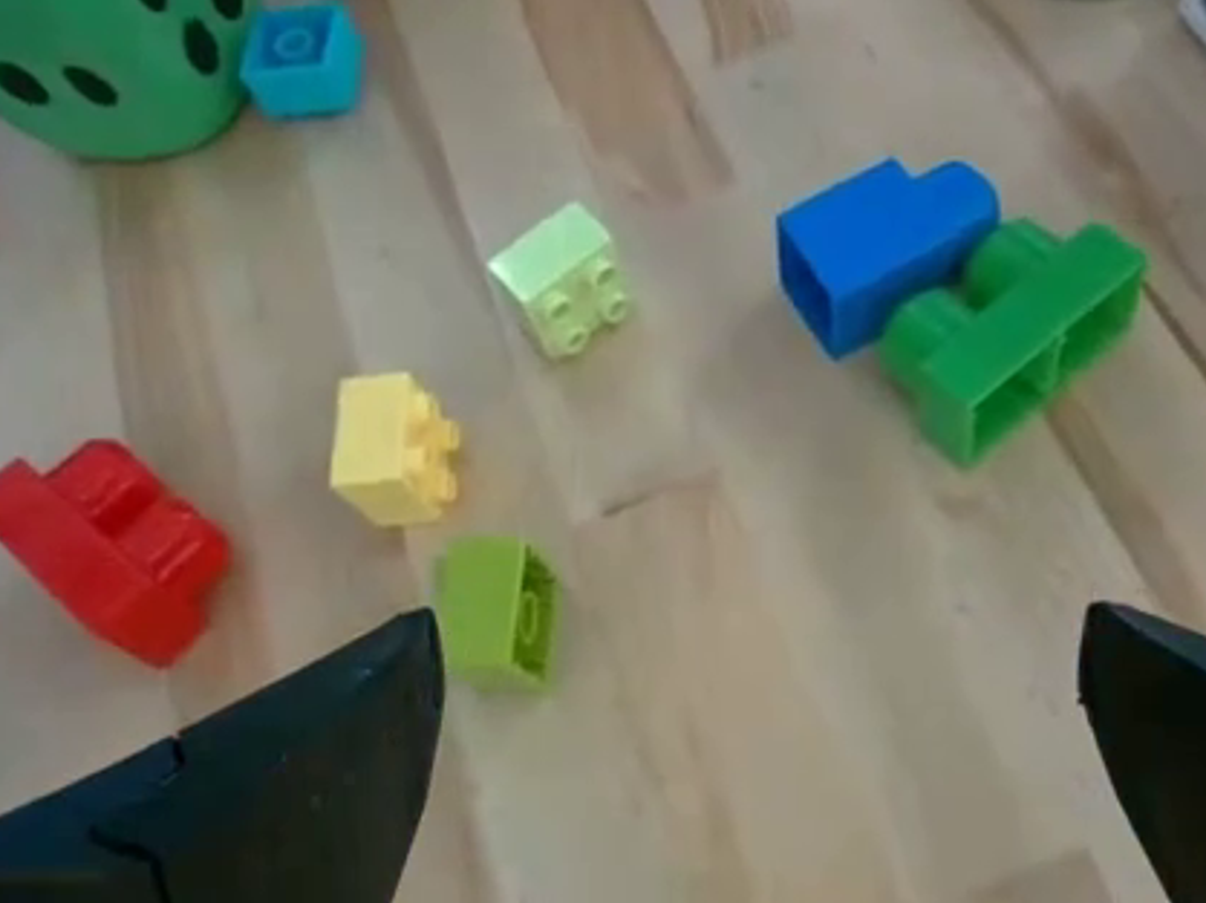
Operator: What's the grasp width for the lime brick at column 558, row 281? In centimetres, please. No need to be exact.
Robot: 3 centimetres
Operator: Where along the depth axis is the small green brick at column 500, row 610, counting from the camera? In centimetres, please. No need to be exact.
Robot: 22 centimetres
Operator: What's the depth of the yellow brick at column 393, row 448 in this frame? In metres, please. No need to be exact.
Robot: 0.24 metres
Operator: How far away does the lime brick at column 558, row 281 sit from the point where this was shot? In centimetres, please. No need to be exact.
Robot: 26 centimetres
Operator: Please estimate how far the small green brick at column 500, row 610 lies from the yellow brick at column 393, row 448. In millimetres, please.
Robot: 55 millimetres
